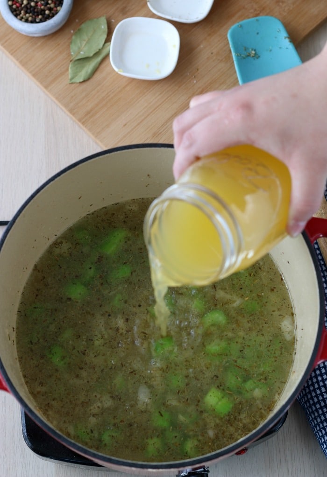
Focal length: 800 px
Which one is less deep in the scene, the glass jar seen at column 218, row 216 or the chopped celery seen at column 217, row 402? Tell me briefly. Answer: The glass jar, it seems.
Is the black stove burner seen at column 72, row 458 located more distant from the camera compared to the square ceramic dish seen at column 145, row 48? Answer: no
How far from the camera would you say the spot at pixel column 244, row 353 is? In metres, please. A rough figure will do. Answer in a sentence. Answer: I'd estimate 0.72 metres.
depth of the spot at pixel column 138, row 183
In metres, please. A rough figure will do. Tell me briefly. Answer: Depth: 0.75 metres.
